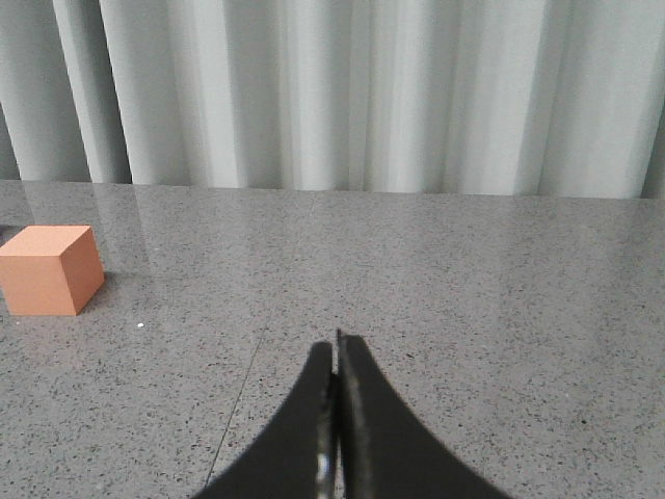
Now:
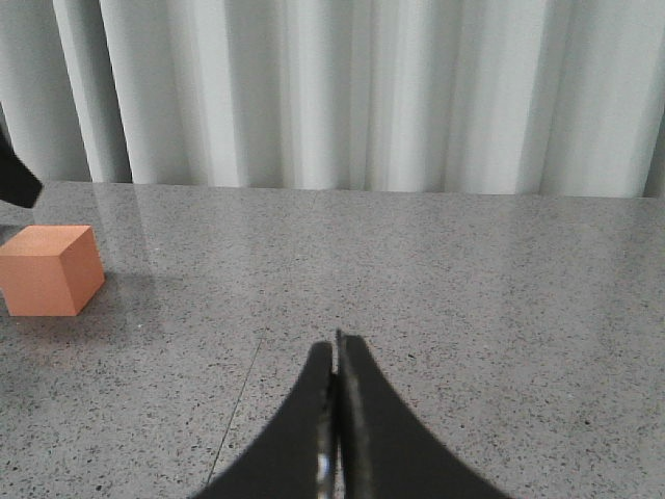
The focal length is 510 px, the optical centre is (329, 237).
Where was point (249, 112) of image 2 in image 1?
[249, 113]
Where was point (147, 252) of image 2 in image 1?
[146, 252]
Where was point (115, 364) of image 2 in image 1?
[115, 363]
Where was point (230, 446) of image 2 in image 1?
[229, 445]
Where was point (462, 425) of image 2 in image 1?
[460, 424]
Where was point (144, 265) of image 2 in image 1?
[144, 265]
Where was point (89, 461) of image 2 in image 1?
[90, 459]
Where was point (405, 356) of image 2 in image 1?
[404, 355]
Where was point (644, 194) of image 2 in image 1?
[642, 195]
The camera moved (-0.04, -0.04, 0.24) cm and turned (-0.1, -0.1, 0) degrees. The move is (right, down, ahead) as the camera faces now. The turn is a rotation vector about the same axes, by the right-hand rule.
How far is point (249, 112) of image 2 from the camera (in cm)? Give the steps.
In image 1: (249, 113)
Lens distortion: small
With the camera's turn undone = (249, 113) rotated by (0.1, 0.1, 0) degrees = (250, 112)
Shift in x = 250 - 249 = 1 px, too small to triangulate
Estimated depth ≈ 70.3 cm
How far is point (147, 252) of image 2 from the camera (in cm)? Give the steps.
In image 1: (146, 252)
Lens distortion: small
With the camera's turn undone = (146, 252) rotated by (0.1, 0.1, 0) degrees = (147, 251)
Shift in y = 251 - 252 = -1 px, too small to triangulate
Estimated depth ≈ 56.4 cm
